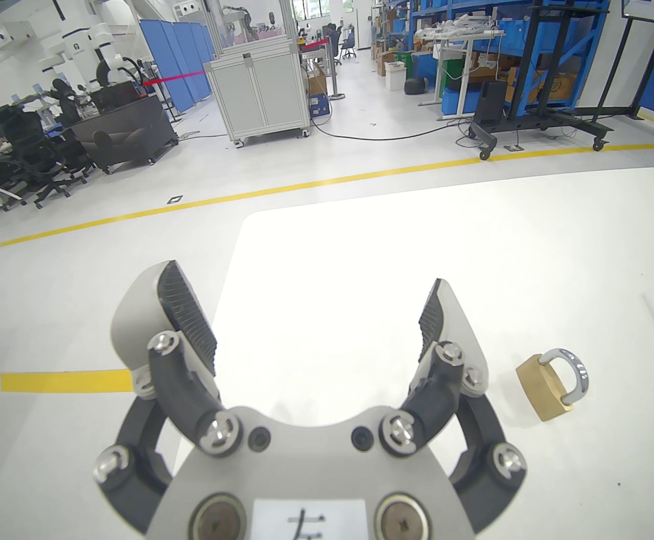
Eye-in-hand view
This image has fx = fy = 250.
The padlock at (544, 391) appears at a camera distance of 182 mm.
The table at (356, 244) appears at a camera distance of 363 mm.
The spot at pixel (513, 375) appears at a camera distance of 215 mm.
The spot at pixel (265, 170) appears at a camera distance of 2159 mm.
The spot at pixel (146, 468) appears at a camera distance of 62 mm.
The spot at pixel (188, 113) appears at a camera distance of 4455 mm.
